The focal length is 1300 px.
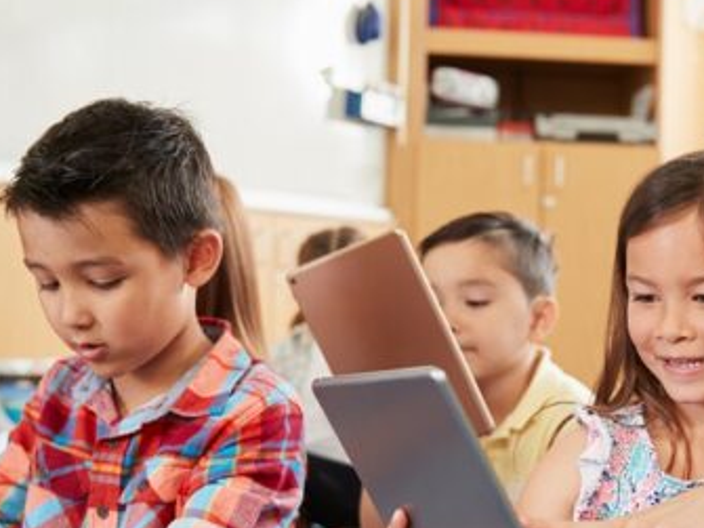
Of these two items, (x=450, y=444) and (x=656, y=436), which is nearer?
(x=450, y=444)

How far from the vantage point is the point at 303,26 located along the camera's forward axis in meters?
3.04

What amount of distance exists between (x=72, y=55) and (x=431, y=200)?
43.1 inches

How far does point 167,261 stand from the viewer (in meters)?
1.17

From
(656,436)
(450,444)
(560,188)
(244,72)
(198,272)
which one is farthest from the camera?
(560,188)

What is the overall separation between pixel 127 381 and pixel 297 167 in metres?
1.84

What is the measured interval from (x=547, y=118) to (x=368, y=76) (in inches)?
19.6

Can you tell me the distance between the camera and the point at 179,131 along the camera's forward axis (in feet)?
4.00

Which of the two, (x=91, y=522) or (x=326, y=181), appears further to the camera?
(x=326, y=181)

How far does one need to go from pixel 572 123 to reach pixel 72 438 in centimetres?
241

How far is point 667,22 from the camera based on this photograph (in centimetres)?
343

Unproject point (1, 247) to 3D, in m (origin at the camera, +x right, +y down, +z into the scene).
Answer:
(-0.59, -0.02, 2.32)

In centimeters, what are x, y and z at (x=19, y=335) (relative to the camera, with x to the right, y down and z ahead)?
(-57, 13, 233)

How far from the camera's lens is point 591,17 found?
344 centimetres

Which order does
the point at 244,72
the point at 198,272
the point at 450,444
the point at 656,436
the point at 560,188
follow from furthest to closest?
1. the point at 560,188
2. the point at 244,72
3. the point at 198,272
4. the point at 656,436
5. the point at 450,444

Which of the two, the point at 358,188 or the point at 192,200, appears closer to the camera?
the point at 192,200

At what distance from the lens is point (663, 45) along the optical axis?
3.42 m

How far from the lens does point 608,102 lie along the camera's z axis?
147 inches

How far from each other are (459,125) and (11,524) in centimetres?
232

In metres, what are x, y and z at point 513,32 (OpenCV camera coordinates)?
(0.42, -0.59, 3.36)

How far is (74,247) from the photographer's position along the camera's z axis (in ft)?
3.69

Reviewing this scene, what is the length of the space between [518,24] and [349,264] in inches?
91.7

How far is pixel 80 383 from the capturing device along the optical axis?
1.23m
